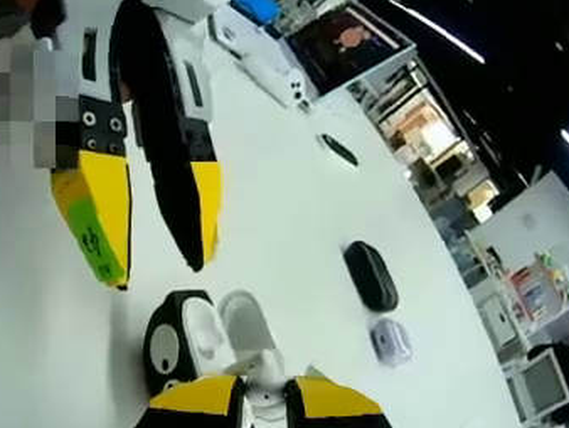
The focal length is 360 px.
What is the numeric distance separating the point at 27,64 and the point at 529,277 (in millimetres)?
4118

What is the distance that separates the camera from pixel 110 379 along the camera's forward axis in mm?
131

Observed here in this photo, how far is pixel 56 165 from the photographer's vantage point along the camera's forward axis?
4.12 inches

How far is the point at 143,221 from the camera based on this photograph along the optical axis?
0.673 feet

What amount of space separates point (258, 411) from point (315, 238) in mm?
265

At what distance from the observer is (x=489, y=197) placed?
15.899 ft

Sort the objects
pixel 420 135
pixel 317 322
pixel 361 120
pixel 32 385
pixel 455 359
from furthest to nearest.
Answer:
pixel 420 135
pixel 361 120
pixel 455 359
pixel 317 322
pixel 32 385

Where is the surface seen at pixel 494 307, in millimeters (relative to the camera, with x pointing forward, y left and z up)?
(2415, -1676, -746)

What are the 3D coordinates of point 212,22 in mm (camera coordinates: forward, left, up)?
(575, 129, 350)

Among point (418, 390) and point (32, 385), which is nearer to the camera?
point (32, 385)

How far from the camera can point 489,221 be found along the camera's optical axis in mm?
4658

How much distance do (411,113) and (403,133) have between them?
36.8cm

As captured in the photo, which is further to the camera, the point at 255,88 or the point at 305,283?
the point at 255,88

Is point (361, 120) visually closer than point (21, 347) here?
No

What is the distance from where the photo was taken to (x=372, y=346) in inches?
12.94

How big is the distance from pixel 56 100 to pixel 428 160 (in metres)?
5.889

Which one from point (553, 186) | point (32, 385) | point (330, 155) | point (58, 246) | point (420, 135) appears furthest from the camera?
point (420, 135)

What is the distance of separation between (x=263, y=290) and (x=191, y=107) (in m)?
0.147

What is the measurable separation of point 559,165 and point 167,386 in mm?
5590

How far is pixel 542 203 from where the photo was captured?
420.0cm

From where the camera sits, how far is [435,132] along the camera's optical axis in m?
5.306

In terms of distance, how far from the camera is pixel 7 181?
0.141m

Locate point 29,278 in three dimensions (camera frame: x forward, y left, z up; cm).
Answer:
(12.7, 11.3, -2.9)
